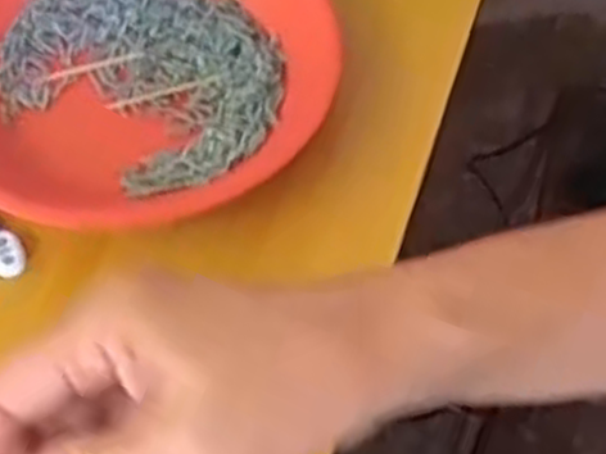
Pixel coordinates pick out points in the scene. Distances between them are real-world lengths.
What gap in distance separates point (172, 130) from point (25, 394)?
8.34 inches

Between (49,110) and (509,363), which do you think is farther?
(49,110)

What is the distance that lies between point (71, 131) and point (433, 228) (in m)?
0.645

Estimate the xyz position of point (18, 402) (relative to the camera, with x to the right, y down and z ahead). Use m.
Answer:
(-0.079, 0.049, 0.284)

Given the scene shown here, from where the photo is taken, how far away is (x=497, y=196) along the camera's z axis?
0.998 metres

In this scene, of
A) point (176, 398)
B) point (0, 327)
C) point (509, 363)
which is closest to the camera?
point (176, 398)

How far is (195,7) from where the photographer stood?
0.507 metres

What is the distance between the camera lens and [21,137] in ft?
1.550

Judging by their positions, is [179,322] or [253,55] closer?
[179,322]

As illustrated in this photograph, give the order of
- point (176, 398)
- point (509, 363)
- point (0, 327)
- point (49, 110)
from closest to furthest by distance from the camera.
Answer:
point (176, 398) → point (509, 363) → point (0, 327) → point (49, 110)

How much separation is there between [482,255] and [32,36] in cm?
29.1

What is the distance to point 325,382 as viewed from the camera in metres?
0.281

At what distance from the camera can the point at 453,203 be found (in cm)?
108.0

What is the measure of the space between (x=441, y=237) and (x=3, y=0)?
65.3 cm

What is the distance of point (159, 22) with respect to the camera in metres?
0.502

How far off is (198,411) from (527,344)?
0.099 meters

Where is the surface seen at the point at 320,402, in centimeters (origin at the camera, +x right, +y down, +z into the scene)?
(0.5, 4.7, 28.1)

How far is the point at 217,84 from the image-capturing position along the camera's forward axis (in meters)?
0.479

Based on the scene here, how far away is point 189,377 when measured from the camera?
276 mm

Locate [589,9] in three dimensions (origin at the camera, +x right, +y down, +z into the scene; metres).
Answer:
(0.370, -0.281, 1.340)

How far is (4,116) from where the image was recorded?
1.574 ft

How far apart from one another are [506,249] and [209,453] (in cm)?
10.8

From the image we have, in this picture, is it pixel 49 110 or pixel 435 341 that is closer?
pixel 435 341
